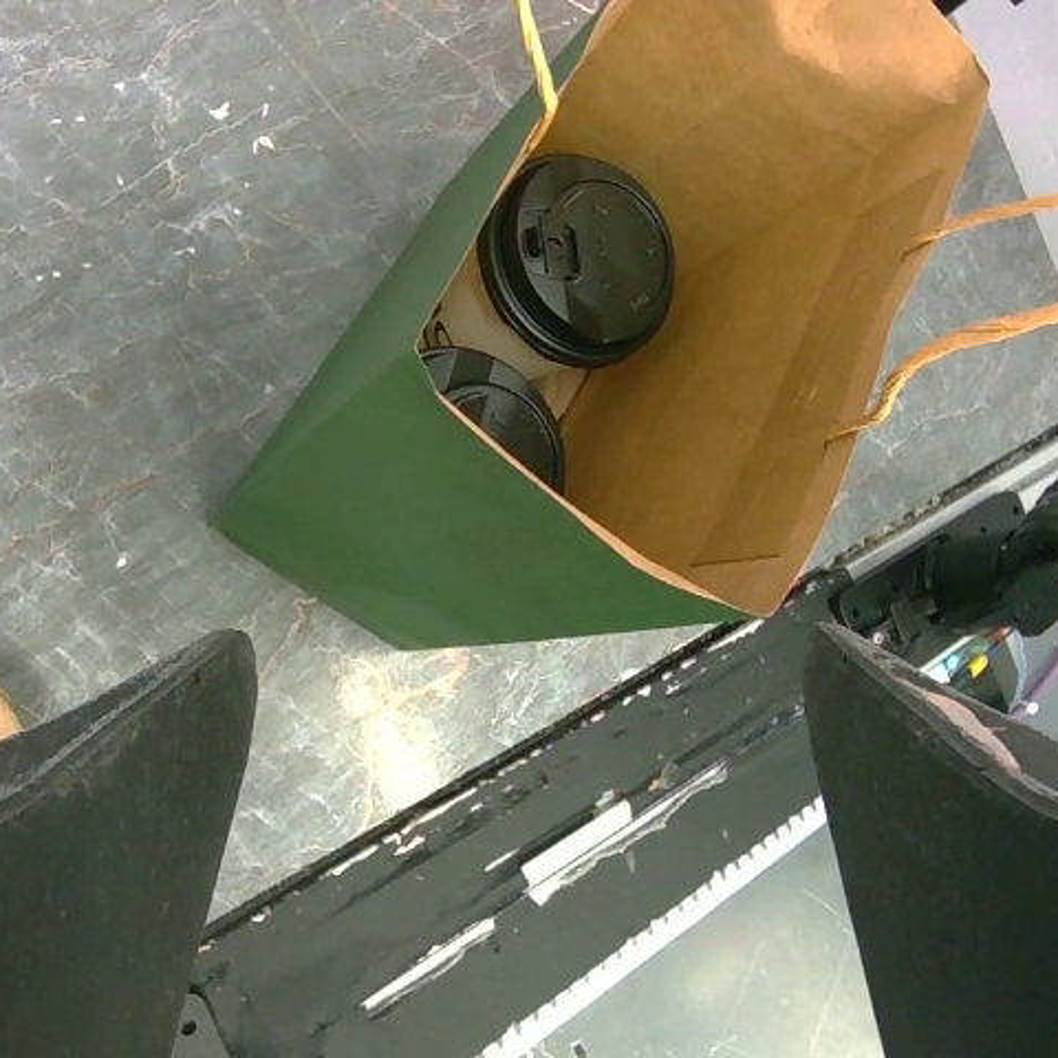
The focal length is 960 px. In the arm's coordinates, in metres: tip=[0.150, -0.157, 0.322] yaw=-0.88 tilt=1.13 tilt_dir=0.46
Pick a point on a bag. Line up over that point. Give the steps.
Bag: at (785, 111)
Going straight down, the gripper lands at: (224, 694)
Error right in the picture ≈ 0.157 m
Error up in the picture ≈ 0.209 m
Picture right, in the arm's axes = (cos(yaw), sin(yaw)) = (cos(-0.88), sin(-0.88)) = (0.637, -0.771)
Picture up, in the arm's axes = (-sin(yaw), cos(yaw)) = (0.771, 0.637)
Move = error right × picture right + error up × picture up = 0.157 × (0.637, -0.771) + 0.209 × (0.771, 0.637) = (0.261, 0.012) m
Target = tip + move = (0.150, -0.157) + (0.261, 0.012) = (0.411, -0.145) m
Length of the move = √(0.261² + 0.012²) = 0.261 m
Lined up to begin with (within 0.02 m)? 0.261 ≥ 0.02, so no
